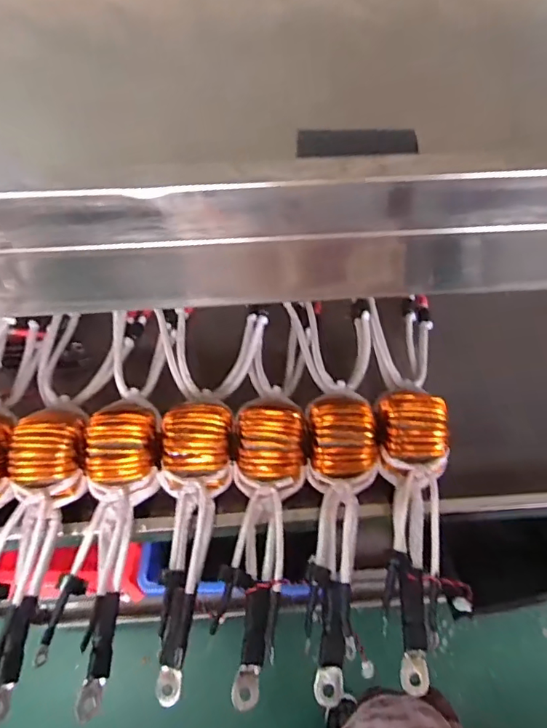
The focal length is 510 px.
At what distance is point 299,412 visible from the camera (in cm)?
50.0

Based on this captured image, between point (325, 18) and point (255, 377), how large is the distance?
1.131 feet

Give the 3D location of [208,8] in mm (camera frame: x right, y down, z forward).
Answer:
(-35, -191, 273)

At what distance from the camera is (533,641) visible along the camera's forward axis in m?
1.258

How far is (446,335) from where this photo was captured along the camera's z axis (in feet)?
2.559

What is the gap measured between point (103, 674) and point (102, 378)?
0.906ft

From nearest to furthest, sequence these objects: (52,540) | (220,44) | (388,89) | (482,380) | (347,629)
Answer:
1. (388,89)
2. (220,44)
3. (347,629)
4. (52,540)
5. (482,380)

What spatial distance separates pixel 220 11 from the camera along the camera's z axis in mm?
270

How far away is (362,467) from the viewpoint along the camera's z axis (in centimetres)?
48.6

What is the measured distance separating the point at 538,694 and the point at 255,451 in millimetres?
1212

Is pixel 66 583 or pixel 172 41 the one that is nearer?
pixel 172 41

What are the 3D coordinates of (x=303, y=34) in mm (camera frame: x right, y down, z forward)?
(15, -164, 253)

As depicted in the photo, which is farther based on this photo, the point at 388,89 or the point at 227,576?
the point at 227,576

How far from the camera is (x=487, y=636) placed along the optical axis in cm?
126.8

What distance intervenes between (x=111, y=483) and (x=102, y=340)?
0.226 m

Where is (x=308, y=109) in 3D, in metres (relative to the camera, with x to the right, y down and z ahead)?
(0.015, -0.109, 0.218)

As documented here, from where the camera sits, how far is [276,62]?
24.2cm

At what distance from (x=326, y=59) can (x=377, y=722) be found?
0.738 meters

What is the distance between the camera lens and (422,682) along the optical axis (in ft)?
1.415

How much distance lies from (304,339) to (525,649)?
3.800ft

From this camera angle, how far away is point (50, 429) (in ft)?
1.573

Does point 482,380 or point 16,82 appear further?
point 482,380

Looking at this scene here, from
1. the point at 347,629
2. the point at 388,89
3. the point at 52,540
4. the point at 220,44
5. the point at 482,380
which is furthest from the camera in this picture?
the point at 482,380
